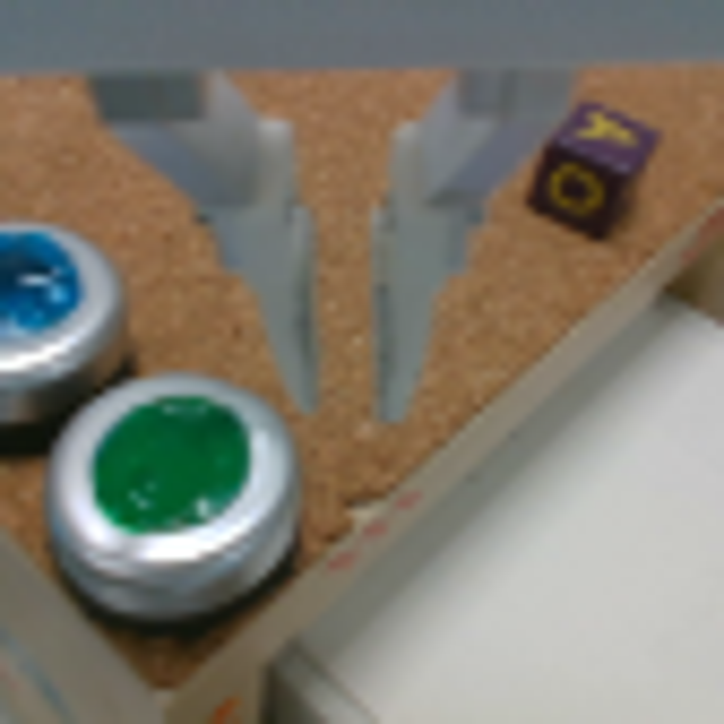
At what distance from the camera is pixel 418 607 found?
37.6 cm

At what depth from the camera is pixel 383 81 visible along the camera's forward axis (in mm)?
411

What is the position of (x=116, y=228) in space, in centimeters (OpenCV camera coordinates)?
(-9.4, -5.0, 33.7)

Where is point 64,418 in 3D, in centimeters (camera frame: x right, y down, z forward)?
(-9.3, 1.7, 27.7)

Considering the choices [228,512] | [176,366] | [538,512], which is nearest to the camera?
[228,512]

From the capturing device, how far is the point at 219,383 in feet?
0.86

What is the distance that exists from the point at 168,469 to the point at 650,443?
0.28 metres

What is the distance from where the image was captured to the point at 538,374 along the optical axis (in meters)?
0.34

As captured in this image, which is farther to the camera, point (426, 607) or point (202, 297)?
point (426, 607)

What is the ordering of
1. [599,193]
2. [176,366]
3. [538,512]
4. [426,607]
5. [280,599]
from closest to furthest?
[280,599], [176,366], [599,193], [426,607], [538,512]

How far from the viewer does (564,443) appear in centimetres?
43.6

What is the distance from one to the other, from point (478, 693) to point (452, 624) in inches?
1.13

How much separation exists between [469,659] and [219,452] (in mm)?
174

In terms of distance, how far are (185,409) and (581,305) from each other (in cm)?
16.3

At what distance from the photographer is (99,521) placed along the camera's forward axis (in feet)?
0.76

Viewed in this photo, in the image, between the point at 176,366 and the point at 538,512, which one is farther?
the point at 538,512

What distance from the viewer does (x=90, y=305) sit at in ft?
0.88

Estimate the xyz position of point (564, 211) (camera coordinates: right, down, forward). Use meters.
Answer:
(0.077, -0.061, 0.362)

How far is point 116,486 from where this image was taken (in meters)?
0.24

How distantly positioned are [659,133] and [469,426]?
14.4 centimetres

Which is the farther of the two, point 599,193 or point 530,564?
point 530,564

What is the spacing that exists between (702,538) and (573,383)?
0.10 meters

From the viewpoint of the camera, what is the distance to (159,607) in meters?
0.23
